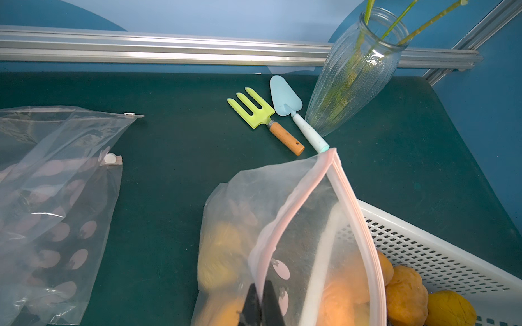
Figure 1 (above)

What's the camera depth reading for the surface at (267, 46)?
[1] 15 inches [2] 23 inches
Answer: 1
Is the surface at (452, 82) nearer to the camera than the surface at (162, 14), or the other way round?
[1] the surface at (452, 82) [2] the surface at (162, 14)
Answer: 2
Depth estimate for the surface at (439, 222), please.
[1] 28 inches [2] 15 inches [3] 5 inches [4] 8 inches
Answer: 2
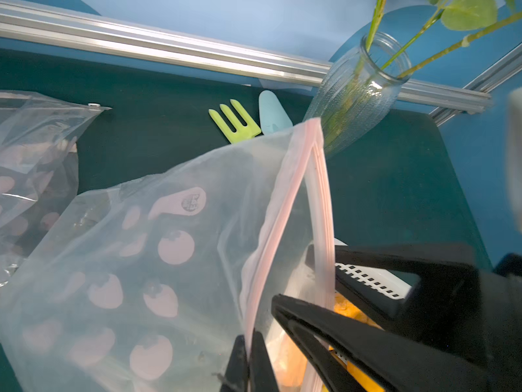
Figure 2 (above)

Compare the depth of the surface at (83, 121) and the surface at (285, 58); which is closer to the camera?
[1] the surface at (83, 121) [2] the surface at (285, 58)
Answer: 1
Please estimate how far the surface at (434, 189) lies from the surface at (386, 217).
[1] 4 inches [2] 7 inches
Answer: 2
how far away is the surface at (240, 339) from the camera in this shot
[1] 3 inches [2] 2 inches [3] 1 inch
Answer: 1
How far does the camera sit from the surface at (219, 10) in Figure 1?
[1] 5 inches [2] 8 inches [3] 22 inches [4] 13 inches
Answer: 4
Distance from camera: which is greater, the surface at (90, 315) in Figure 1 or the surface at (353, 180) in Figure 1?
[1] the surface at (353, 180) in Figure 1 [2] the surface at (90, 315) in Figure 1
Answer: 1
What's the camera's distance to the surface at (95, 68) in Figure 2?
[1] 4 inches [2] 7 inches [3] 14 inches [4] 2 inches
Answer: 3
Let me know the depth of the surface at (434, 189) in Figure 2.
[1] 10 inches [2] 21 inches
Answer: 2
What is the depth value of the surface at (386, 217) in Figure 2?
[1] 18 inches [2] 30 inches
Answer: 1
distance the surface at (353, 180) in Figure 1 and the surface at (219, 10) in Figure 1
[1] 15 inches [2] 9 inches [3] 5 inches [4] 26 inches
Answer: 1
